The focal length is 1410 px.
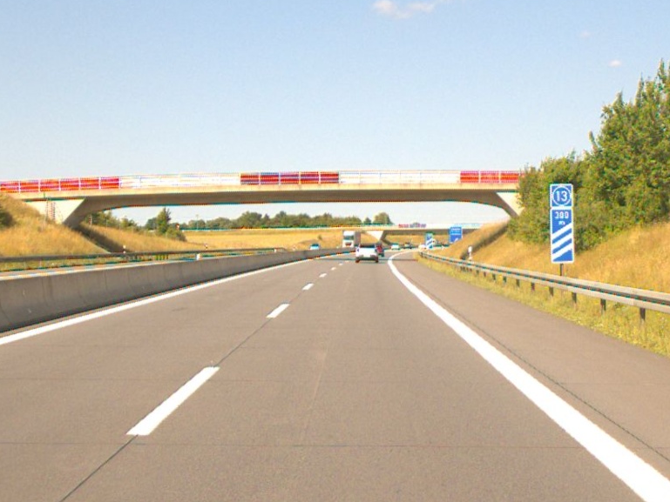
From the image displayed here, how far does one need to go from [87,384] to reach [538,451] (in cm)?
621

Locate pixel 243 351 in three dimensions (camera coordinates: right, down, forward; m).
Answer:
(-1.26, 1.33, 19.59)

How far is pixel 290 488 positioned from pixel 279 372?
7.73 meters

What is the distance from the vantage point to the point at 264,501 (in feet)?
27.2

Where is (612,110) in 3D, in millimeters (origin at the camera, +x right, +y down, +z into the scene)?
(13439, -6497, 67740)

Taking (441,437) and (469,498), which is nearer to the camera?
(469,498)

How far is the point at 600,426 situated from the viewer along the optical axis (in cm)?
1168

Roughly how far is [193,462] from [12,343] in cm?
1173

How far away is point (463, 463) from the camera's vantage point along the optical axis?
383 inches

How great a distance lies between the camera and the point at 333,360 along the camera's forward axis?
717 inches

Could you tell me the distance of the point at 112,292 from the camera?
1413 inches

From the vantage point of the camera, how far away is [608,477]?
366 inches

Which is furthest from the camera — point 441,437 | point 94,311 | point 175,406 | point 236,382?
point 94,311

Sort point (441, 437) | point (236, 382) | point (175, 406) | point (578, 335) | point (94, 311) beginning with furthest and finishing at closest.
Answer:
point (94, 311) > point (578, 335) > point (236, 382) > point (175, 406) > point (441, 437)

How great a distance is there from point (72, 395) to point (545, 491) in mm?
6531

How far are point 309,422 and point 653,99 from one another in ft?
163

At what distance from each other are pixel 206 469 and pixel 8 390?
5.46 meters

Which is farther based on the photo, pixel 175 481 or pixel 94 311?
pixel 94 311

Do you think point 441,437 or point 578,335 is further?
point 578,335

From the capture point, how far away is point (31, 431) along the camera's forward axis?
1124cm

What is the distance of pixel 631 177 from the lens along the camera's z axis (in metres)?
66.8

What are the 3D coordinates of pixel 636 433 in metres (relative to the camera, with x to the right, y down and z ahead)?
(2.44, 1.41, 11.33)

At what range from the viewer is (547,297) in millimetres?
35367
